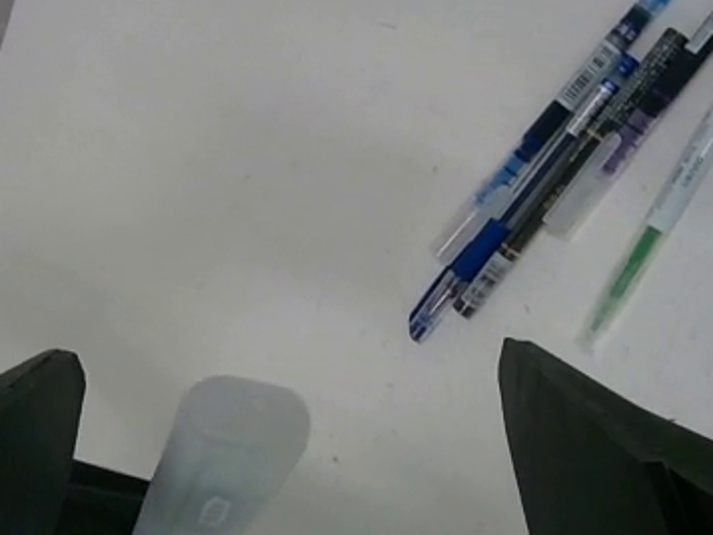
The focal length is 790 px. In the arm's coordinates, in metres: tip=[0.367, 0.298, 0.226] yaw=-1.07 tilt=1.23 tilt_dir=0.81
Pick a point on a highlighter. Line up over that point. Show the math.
Highlighter: pixel (218, 474)
Going straight down, the gripper lands at: (642, 402)
Offset right in the picture ≈ -0.008 m
Offset up in the picture ≈ -0.019 m
Picture right, in the arm's axes = (cos(yaw), sin(yaw)) = (cos(-1.07), sin(-1.07)) = (0.480, -0.877)
Picture up, in the arm's axes = (-sin(yaw), cos(yaw)) = (0.877, 0.480)
Move = offset right · picture right + offset up · picture up = -0.008 · (0.480, -0.877) + (-0.019) · (0.877, 0.480) = (-0.021, -0.002) m
Target = tip + move = (0.367, 0.298) + (-0.021, -0.002) = (0.346, 0.296) m
Length of the move = √((-0.021)² + (-0.002)²) = 0.021 m
Already lined up (within 0.02 m)? 0.021 ≥ 0.02, so no
